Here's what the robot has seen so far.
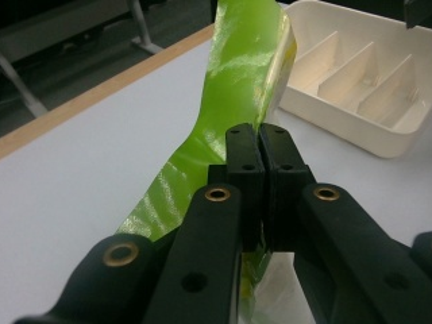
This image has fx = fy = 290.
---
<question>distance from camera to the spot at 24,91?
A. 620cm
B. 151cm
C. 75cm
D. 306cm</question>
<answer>B.</answer>
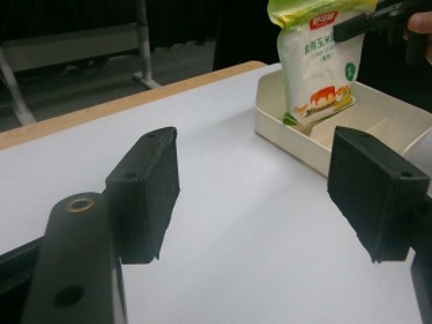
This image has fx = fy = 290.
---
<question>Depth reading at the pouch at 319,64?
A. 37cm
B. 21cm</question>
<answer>A.</answer>
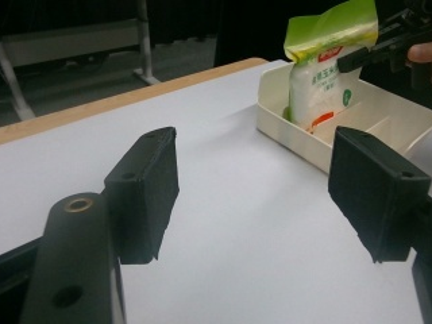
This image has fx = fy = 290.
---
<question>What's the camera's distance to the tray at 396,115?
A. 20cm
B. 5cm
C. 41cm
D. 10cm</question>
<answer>C.</answer>
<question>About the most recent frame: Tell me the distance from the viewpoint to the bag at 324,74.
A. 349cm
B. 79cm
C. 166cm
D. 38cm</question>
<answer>D.</answer>
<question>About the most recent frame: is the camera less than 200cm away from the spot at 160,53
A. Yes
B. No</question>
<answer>B.</answer>
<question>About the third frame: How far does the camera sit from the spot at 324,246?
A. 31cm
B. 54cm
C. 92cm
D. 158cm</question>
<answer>A.</answer>
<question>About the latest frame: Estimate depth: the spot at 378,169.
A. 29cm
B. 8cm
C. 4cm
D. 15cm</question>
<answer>B.</answer>
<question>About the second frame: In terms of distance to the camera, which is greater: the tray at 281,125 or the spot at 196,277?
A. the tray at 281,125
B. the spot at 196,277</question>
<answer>A.</answer>
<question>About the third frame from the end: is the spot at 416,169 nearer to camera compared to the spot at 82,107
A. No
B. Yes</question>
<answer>B.</answer>
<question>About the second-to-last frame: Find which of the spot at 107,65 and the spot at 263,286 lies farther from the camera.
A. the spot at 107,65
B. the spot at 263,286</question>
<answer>A.</answer>
